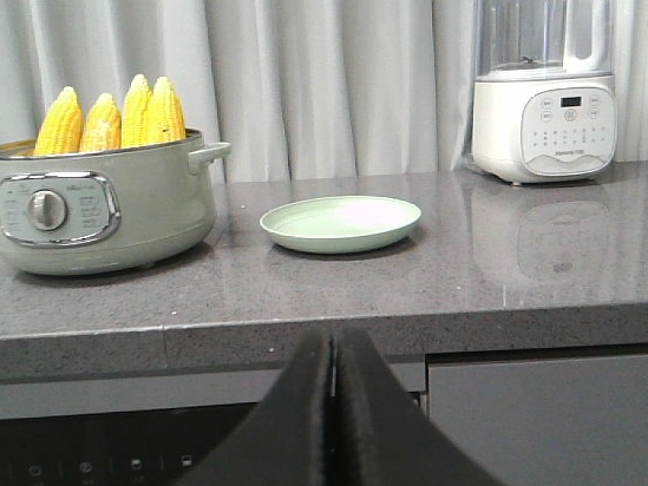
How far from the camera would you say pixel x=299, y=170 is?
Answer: 1118 millimetres
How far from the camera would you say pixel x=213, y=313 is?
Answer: 527 millimetres
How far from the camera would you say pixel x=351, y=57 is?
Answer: 1049 millimetres
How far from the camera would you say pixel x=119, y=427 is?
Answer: 547 millimetres
